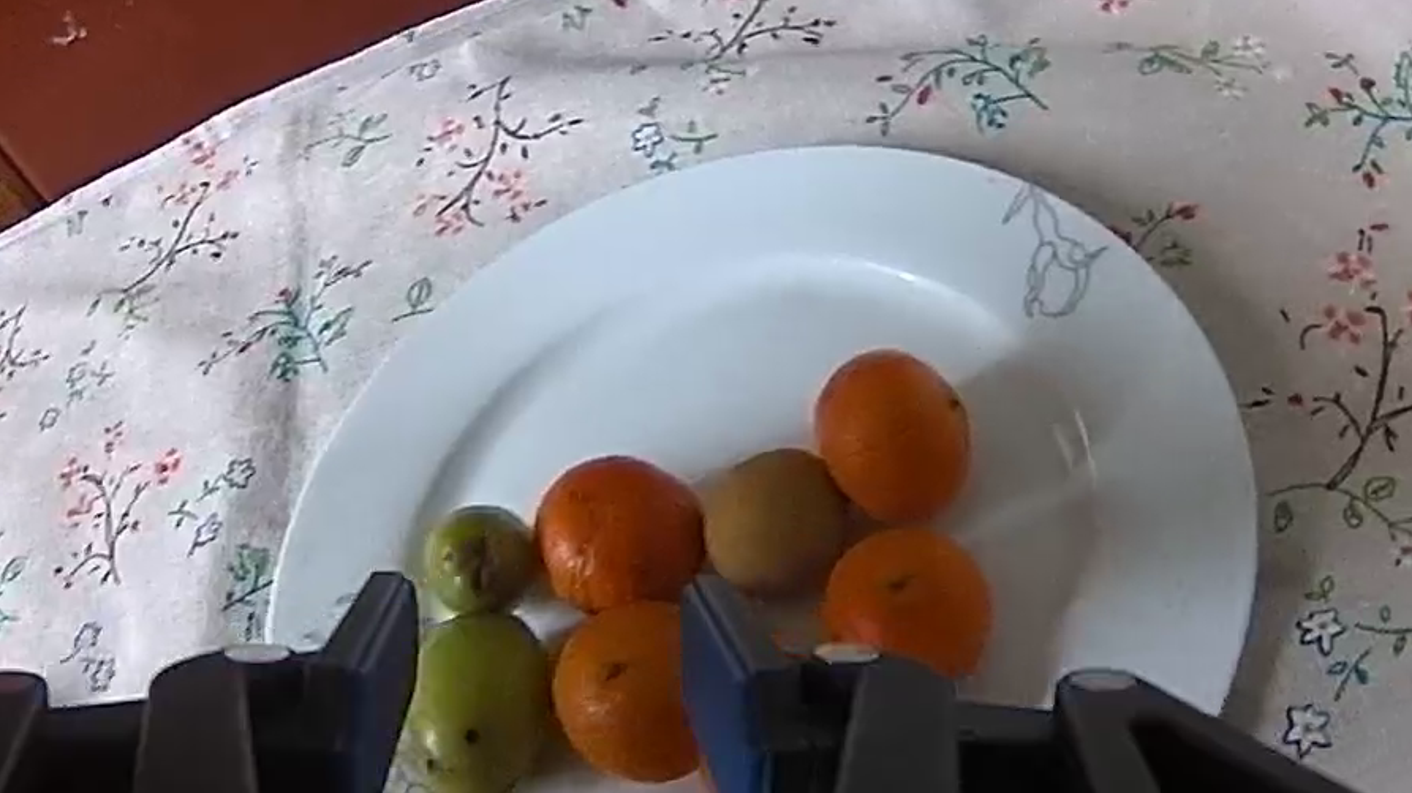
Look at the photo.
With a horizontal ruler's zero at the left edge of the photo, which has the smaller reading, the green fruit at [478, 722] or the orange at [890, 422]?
the green fruit
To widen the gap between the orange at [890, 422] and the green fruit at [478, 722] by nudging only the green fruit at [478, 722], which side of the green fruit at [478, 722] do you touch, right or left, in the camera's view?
right
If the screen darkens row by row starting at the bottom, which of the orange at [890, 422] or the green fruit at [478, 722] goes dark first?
the green fruit
